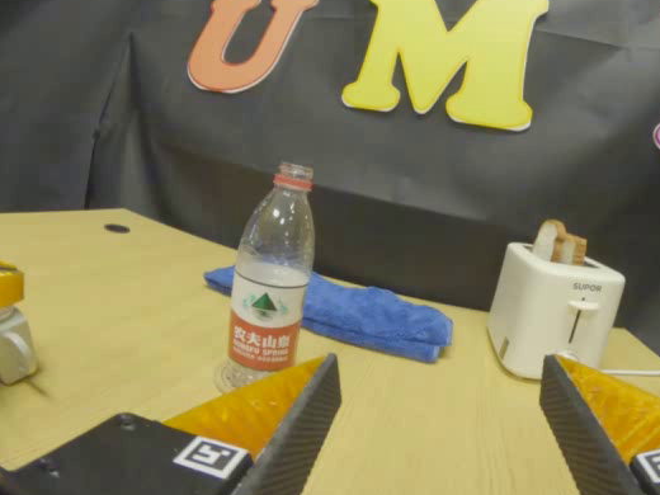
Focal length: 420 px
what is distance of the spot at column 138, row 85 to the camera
It's roughly 1.012 meters from the lens.
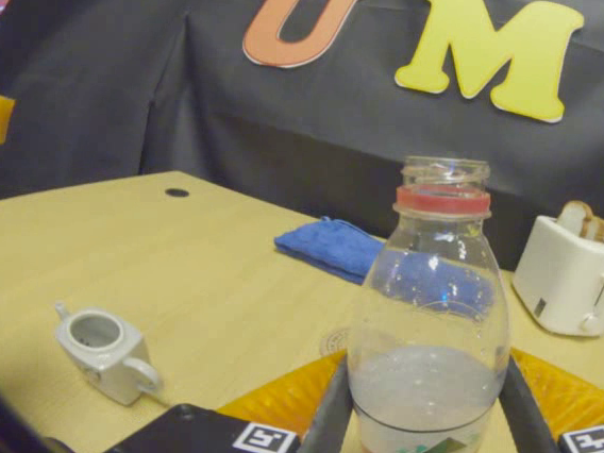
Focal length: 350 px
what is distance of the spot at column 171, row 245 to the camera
It's roughly 0.518 meters from the lens.
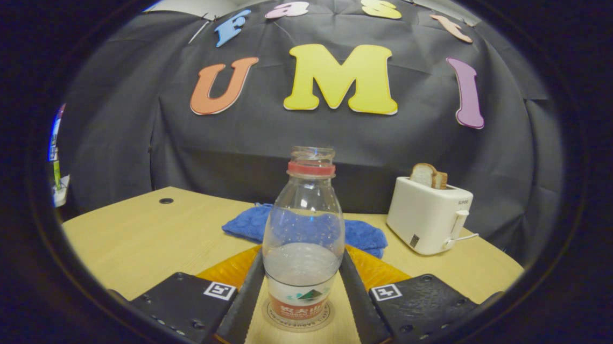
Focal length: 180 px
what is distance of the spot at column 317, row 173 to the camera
It's roughly 0.104 meters from the lens.
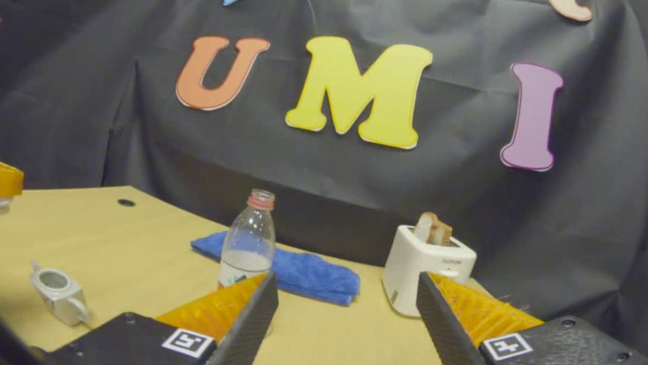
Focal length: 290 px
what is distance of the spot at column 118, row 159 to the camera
It's roughly 0.970 meters from the lens.
